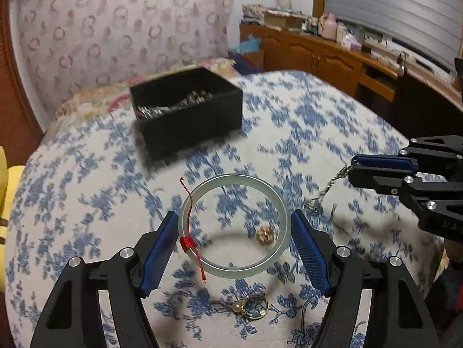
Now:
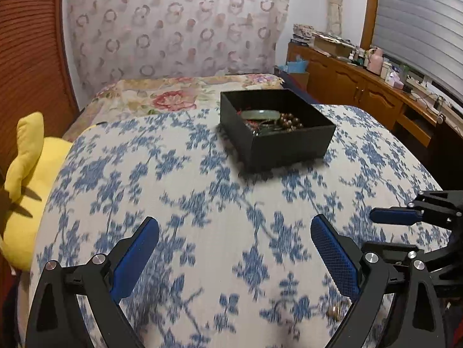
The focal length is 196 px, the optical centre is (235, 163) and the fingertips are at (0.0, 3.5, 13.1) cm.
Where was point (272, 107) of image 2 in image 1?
[185, 89]
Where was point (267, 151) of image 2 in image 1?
[162, 134]
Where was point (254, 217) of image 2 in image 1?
[152, 205]
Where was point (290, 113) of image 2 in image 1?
[202, 90]
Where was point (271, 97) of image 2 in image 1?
[185, 79]
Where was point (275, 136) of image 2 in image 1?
[167, 116]
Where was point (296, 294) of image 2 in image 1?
[193, 286]
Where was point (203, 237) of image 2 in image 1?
[107, 230]
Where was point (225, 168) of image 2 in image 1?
[132, 160]
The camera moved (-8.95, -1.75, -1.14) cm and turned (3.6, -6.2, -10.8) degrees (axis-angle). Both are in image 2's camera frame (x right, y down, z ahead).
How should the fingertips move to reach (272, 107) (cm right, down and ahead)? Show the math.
Same point in image 1: (185, 89)
Lens distortion: too large to triangulate
Depth: about 32.9 cm
Right of the camera: about 6.5 cm
Down from the camera: about -9.7 cm
Offset = (right, down, depth) - fingertips = (6.5, -9.7, 32.9) - (0.0, 3.5, 13.1) = (6.5, -13.2, 19.8) cm
Is that point where the fingertips would close? no
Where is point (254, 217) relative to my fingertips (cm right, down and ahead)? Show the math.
Same point in image 1: (152, 205)
Lens distortion: too large to triangulate
Depth: about 19.4 cm
Right of the camera: about 2.0 cm
Down from the camera: about 5.6 cm
Offset = (right, down, depth) - fingertips = (2.0, 5.6, 19.4) - (0.0, 3.5, 13.1) = (2.0, 2.1, 6.3) cm
Is that point where the fingertips would close? no
